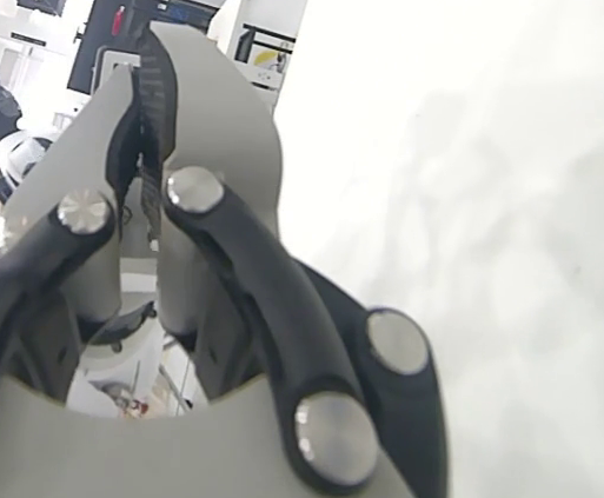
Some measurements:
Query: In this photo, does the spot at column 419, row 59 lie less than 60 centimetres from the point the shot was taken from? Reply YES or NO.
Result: YES
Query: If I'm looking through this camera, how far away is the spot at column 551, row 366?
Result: 24.1 centimetres
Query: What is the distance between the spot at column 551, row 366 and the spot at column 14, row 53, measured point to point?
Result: 899.5 centimetres
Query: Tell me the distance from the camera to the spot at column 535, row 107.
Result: 26.4 centimetres
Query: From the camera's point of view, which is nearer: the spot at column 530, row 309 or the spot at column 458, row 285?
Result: the spot at column 530, row 309
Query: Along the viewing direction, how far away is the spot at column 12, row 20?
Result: 703.4 centimetres
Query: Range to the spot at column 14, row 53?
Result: 738.1 centimetres
